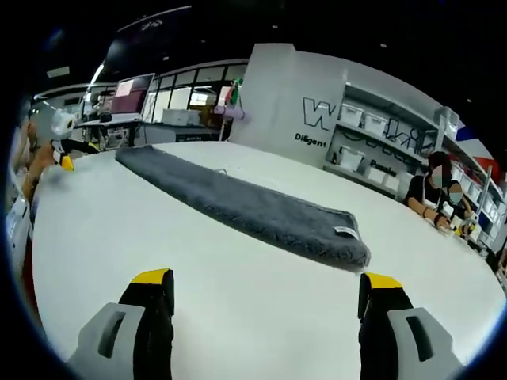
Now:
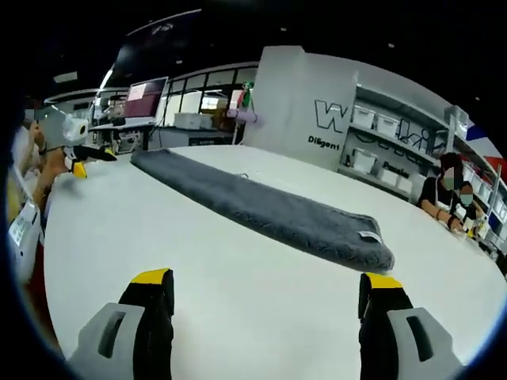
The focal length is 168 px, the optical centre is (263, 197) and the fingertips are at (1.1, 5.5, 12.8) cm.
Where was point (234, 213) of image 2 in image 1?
[206, 207]
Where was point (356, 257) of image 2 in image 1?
[328, 252]
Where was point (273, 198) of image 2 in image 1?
[247, 193]
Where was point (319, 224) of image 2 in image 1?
[292, 219]
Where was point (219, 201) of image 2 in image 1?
[192, 196]
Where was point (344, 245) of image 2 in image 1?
[315, 239]
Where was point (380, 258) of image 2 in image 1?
[353, 254]
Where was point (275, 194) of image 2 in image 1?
[249, 188]
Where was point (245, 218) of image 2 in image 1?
[216, 212]
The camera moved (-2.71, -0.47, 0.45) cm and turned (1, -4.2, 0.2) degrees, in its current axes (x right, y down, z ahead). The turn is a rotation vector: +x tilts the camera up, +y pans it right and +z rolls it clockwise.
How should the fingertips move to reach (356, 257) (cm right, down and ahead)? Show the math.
Match in image 1: (328, 252)
Lens distortion: too large to triangulate
Estimated depth ≈ 20.3 cm
Right of the camera ≈ 13.5 cm
Down from the camera ≈ 8.7 cm
From the fingertips = (right, down, depth) − fingertips = (13.5, 8.7, 20.3) − (1.1, 5.5, 12.8) = (12.4, 3.2, 7.5) cm
Between the fingers? no
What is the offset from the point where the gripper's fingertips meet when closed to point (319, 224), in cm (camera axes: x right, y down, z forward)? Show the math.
Match in image 1: (292, 219)
Lens distortion: too large to triangulate
Estimated depth ≈ 28.3 cm
Right of the camera ≈ 10.0 cm
Down from the camera ≈ 4.8 cm
From the fingertips = (right, down, depth) − fingertips = (10.0, 4.8, 28.3) − (1.1, 5.5, 12.8) = (8.9, -0.7, 15.5) cm
Between the fingers? no
